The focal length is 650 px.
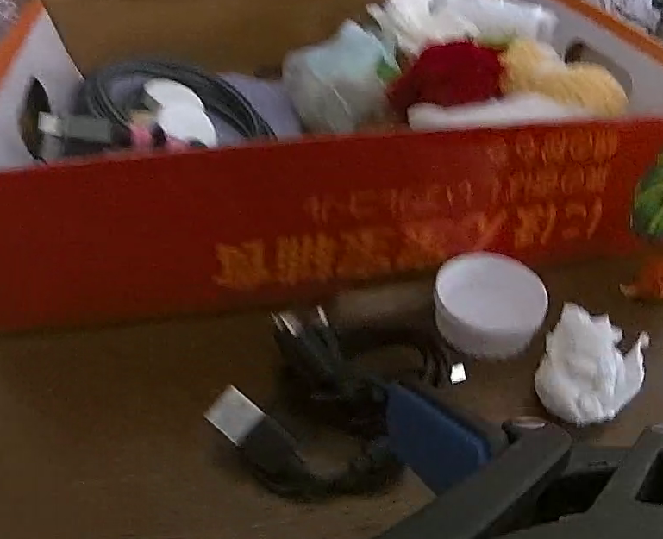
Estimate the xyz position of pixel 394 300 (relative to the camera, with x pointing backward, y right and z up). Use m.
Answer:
(-0.238, 0.023, -0.011)

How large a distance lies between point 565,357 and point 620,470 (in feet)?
0.398

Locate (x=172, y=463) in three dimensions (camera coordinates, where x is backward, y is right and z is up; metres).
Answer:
(-0.183, -0.046, -0.059)

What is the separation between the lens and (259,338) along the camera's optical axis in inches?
8.85

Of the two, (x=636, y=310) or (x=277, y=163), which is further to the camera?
(x=636, y=310)

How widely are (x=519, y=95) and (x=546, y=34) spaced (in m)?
0.087

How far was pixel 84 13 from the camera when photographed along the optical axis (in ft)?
1.158

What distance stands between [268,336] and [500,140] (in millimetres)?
105

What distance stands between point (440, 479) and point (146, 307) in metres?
0.139

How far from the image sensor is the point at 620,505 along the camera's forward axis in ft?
0.247

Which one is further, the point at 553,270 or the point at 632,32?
the point at 632,32

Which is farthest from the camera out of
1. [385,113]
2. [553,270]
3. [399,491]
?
[385,113]

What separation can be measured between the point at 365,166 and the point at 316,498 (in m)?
0.101

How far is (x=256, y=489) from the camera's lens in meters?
0.178

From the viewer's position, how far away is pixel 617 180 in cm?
23.6

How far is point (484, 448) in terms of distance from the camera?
10.5cm

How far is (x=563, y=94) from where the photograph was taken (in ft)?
0.880

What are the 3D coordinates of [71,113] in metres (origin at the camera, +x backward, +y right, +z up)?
(-0.318, -0.138, 0.084)

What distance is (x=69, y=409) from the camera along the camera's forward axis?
0.637 ft

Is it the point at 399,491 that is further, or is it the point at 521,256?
the point at 521,256

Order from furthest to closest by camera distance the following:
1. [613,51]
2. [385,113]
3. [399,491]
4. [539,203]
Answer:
[613,51] > [385,113] > [539,203] > [399,491]

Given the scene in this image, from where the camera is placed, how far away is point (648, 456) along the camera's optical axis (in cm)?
8.6

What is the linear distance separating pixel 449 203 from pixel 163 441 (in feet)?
0.404
